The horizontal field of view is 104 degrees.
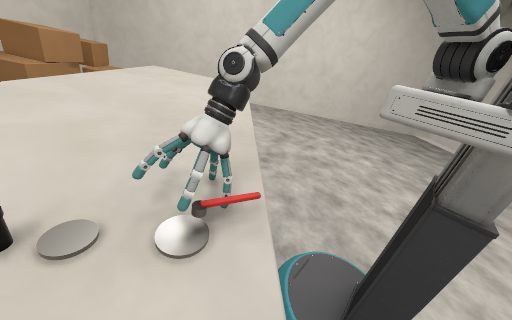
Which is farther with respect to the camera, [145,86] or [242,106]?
[145,86]

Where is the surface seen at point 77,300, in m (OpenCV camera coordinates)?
(-0.217, 0.170, 0.245)

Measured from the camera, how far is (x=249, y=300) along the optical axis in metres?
0.29

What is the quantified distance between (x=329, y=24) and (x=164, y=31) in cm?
416.6

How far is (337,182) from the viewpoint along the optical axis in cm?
255.6

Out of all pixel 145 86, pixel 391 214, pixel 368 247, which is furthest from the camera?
pixel 391 214

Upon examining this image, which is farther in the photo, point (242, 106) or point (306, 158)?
point (306, 158)

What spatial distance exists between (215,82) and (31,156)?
1.540 ft

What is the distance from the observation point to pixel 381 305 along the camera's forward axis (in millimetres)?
663

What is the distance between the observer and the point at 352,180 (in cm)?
269.9

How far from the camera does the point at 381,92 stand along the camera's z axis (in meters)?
6.05

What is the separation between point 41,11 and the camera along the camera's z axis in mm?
3631

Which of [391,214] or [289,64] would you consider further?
[289,64]

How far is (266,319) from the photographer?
0.27m

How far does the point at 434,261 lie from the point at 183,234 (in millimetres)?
651

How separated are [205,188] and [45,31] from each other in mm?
3718

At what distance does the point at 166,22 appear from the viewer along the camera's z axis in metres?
4.94

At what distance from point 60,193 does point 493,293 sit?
2.56 meters

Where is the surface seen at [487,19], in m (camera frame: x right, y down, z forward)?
(0.494, -0.300, 0.432)

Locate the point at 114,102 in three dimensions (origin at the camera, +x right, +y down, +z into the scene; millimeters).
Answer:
(-639, -260, 913)

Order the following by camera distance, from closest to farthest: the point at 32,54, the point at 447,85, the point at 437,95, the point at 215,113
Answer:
the point at 215,113 < the point at 437,95 < the point at 447,85 < the point at 32,54

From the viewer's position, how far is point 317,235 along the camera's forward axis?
164.3 cm

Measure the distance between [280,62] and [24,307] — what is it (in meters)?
6.06
